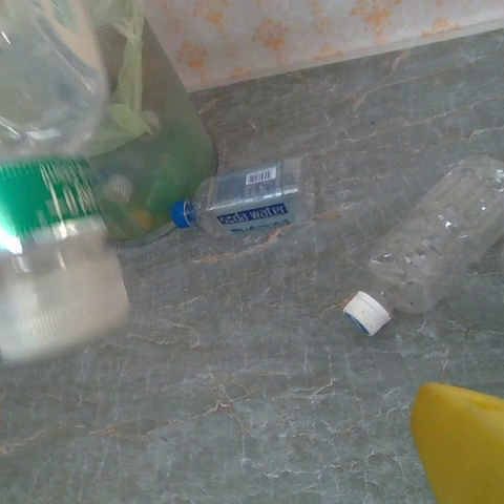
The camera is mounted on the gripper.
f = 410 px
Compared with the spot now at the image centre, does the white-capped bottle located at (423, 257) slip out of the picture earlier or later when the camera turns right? later
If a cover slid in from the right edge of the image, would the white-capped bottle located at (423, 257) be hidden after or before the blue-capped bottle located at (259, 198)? before
